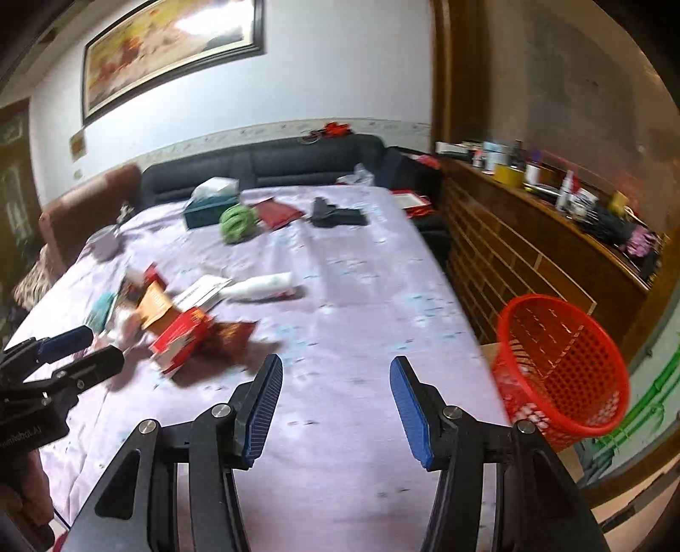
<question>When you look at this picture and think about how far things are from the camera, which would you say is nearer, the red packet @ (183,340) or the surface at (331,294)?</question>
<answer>red packet @ (183,340)</answer>
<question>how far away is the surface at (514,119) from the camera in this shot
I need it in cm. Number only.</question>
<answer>70.2</answer>
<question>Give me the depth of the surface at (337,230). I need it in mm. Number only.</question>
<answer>494</answer>
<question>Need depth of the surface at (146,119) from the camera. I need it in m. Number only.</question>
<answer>1.299</answer>
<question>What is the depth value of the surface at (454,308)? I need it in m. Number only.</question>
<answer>0.308</answer>
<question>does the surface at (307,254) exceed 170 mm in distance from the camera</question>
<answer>Yes</answer>
